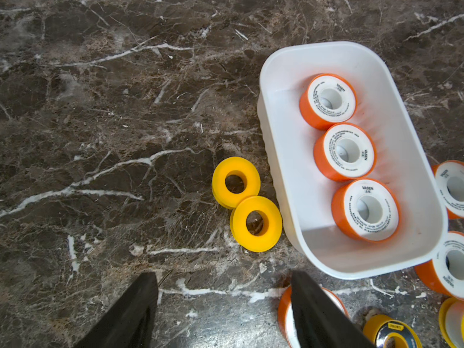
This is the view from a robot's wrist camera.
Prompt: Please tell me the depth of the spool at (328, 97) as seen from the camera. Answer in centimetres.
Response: 28.8 cm.

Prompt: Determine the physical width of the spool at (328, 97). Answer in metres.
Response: 0.067 m.

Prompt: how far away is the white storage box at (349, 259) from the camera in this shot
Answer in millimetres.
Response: 223 mm.

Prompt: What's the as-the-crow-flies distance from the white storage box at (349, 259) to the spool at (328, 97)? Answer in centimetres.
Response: 19.7 cm.

